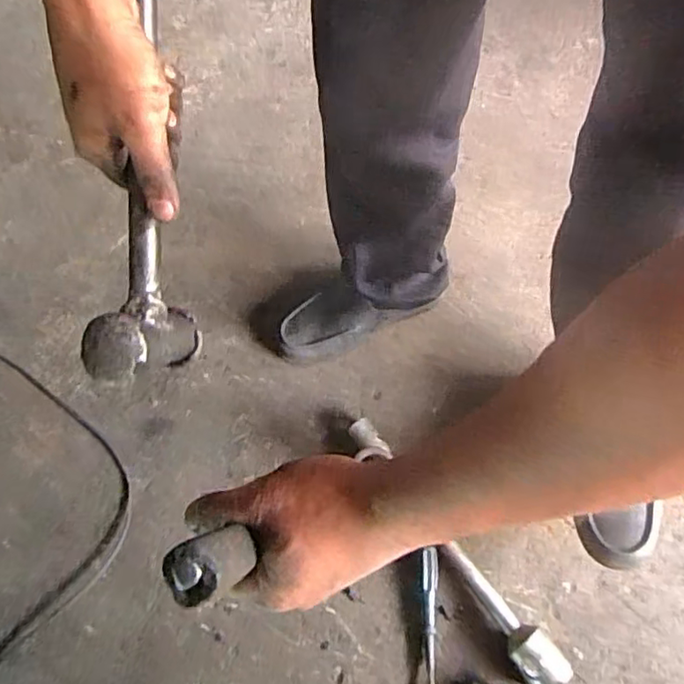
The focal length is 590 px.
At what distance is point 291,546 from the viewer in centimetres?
34.5

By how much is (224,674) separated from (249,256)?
63.9 cm

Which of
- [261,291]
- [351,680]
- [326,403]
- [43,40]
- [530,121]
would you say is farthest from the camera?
[43,40]

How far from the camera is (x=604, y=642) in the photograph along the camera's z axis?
0.806 meters

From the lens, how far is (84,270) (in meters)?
1.051

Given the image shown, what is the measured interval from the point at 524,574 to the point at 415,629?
0.165 m

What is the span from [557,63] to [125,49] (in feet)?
3.904

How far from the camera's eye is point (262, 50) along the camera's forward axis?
1.335m

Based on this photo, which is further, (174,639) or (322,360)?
(322,360)

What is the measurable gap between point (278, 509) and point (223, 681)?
0.570 m

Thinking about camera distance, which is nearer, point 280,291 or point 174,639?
point 174,639

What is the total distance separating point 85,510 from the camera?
0.868m

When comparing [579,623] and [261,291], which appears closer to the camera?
[579,623]

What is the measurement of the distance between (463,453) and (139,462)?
2.390 feet

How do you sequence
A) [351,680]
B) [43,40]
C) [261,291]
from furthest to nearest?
[43,40], [261,291], [351,680]

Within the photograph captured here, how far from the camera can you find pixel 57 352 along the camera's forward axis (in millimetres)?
974

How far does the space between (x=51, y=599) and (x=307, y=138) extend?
2.918 ft

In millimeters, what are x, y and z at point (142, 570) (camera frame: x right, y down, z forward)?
(-276, 312, 847)

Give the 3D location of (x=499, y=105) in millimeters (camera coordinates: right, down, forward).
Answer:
(344, -520, 1246)

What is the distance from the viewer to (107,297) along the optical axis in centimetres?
101.3

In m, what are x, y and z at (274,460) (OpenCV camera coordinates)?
(-0.102, 0.175, 0.911)

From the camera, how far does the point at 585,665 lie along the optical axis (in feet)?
2.623

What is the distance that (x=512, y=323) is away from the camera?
99.4 cm
